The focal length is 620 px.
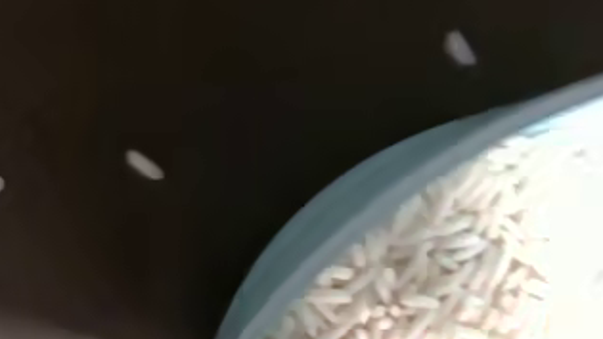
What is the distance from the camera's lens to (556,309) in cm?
10.7

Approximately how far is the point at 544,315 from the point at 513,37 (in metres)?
0.044

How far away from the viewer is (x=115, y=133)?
0.307 ft

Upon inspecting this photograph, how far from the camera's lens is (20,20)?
0.087 m

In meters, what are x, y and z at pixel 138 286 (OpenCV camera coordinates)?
(-0.027, 0.019, 0.100)

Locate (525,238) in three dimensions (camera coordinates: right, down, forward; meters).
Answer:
(0.034, 0.011, 0.104)

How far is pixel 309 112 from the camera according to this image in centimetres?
9.9

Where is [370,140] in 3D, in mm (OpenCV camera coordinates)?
(10, -4, 101)

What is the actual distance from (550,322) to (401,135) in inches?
1.53

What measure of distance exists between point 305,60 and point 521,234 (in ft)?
0.141

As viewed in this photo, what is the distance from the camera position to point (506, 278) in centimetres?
10.4

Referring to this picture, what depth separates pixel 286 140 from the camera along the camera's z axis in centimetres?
9.9

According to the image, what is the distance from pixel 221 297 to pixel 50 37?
0.163ft

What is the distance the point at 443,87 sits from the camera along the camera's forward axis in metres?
0.101

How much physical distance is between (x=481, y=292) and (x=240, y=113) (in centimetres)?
4.7

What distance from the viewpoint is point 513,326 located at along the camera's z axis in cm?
10.6

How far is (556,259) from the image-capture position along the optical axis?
0.105 metres
